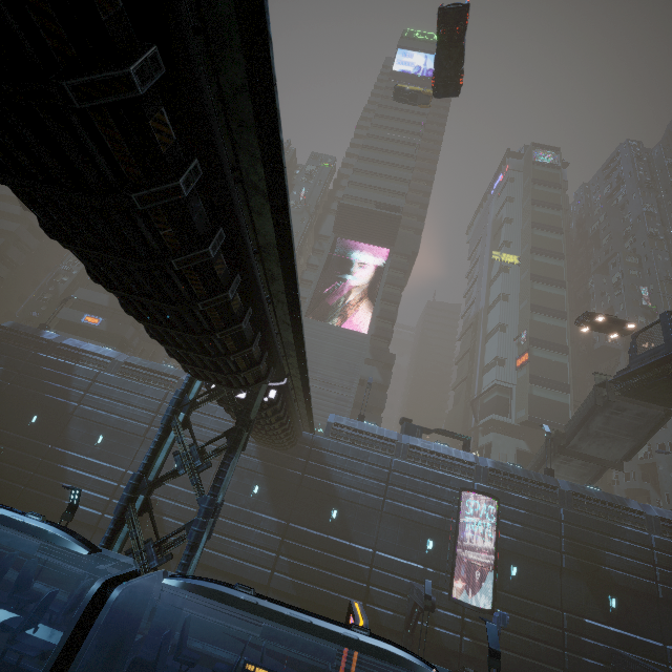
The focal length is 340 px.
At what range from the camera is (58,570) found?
19922 millimetres

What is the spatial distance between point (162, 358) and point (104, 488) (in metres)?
20.3

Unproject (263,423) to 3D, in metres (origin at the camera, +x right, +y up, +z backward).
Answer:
(-3.61, -4.34, -16.62)

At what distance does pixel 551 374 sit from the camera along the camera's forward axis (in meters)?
46.6

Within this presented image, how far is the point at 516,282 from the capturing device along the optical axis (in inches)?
2238

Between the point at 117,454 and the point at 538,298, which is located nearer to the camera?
the point at 117,454

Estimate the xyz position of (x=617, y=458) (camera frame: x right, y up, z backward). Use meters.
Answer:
(23.59, -10.23, -28.11)

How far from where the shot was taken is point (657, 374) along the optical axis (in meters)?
21.6

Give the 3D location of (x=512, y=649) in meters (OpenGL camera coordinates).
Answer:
(10.48, -18.57, -19.91)

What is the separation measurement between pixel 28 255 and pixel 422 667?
224 ft

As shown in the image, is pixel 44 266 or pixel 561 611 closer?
pixel 561 611

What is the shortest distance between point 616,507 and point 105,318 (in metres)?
52.2

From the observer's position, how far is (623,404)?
2570 centimetres

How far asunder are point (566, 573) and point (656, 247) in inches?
2259

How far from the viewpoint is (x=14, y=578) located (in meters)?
17.4

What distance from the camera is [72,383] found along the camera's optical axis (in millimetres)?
26375

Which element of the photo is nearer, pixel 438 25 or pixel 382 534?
pixel 438 25

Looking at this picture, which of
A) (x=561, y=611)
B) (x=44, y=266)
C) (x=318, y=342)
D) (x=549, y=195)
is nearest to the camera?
(x=561, y=611)

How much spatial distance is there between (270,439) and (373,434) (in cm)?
892

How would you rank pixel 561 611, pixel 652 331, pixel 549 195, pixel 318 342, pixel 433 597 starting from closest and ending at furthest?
pixel 433 597, pixel 561 611, pixel 318 342, pixel 652 331, pixel 549 195

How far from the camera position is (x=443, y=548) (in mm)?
22312

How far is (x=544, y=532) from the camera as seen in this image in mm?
22797

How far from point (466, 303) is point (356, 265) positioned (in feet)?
95.2
